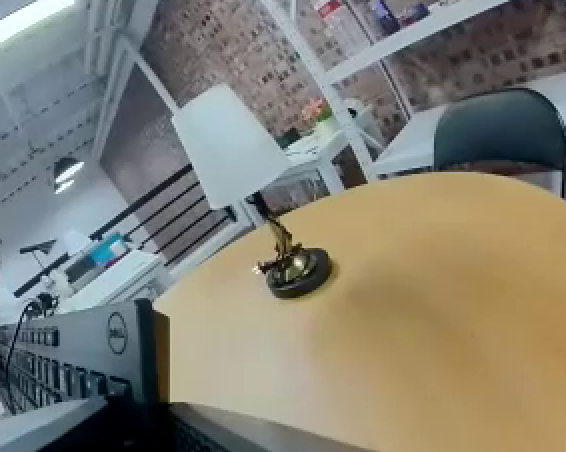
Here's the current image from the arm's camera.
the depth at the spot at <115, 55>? Roughly 310.4 cm from the viewpoint.
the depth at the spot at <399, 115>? Roughly 192.2 cm from the viewpoint.
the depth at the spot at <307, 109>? Roughly 163.8 cm from the viewpoint.
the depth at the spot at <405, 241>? Roughly 58.7 cm from the viewpoint.
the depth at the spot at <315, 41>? Roughly 192.9 cm from the viewpoint.
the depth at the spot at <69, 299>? Roughly 147.3 cm from the viewpoint.
